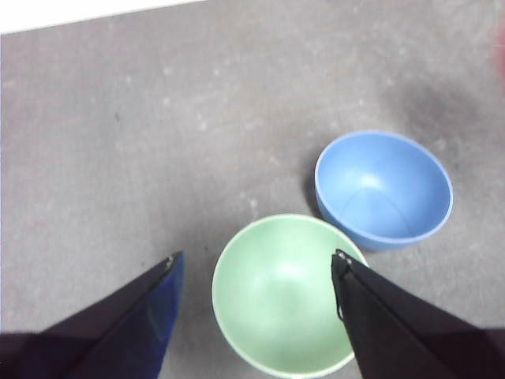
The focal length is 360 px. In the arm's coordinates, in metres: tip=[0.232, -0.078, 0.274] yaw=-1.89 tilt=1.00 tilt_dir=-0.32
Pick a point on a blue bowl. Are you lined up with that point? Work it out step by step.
Blue bowl: pixel (384, 189)
Spot straight below the gripper: (257, 370)
Gap right in the image ≈ 0.164 m
Gap up in the image ≈ 0.220 m
Image right, in the arm's axes = (cos(yaw), sin(yaw)) = (cos(-1.89), sin(-1.89)) = (-0.314, -0.949)
Image up, in the arm's axes = (-sin(yaw), cos(yaw)) = (0.949, -0.314)
Move = gap right × image right + gap up × image up = 0.164 × (-0.314, -0.949) + 0.220 × (0.949, -0.314) = (0.157, -0.225) m
Goal = tip + move = (0.232, -0.078) + (0.157, -0.225) = (0.389, -0.303) m
Length of the move = √(0.157² + (-0.225)²) = 0.274 m
Lined up (within 0.02 m)? 0.274 ≥ 0.02, so no
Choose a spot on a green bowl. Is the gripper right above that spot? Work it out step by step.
Green bowl: pixel (272, 287)
Spot straight below the gripper: (257, 370)
Gap right in the image ≈ 0.017 m
Gap up in the image ≈ 0.093 m
Image right, in the arm's axes = (cos(yaw), sin(yaw)) = (cos(-1.89), sin(-1.89)) = (-0.314, -0.949)
Image up, in the arm's axes = (-sin(yaw), cos(yaw)) = (0.949, -0.314)
Move = gap right × image right + gap up × image up = 0.017 × (-0.314, -0.949) + 0.093 × (0.949, -0.314) = (0.083, -0.045) m
Goal = tip + move = (0.232, -0.078) + (0.083, -0.045) = (0.315, -0.123) m
Length of the move = √(0.083² + (-0.045)²) = 0.094 m
Lined up (within 0.02 m)? 0.094 ≥ 0.02, so no
